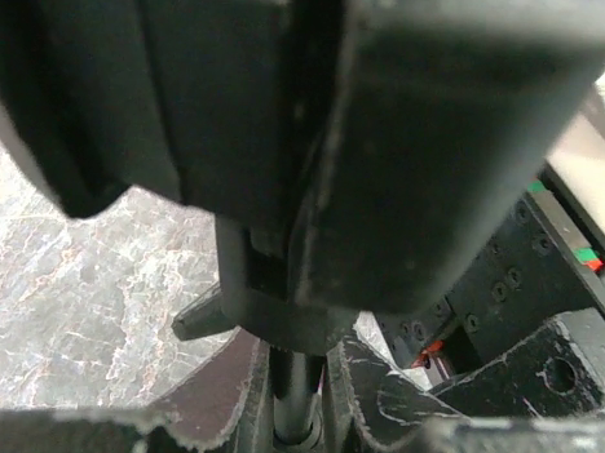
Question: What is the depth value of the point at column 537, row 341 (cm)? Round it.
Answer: 12 cm from the camera.

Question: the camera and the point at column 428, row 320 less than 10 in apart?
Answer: yes

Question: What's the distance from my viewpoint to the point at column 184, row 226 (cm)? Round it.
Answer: That's 39 cm.

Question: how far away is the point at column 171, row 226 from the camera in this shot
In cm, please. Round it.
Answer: 39 cm.

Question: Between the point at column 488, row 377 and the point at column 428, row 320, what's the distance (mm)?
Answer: approx 50 mm

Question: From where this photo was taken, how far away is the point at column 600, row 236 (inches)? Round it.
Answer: Approximately 5 in.

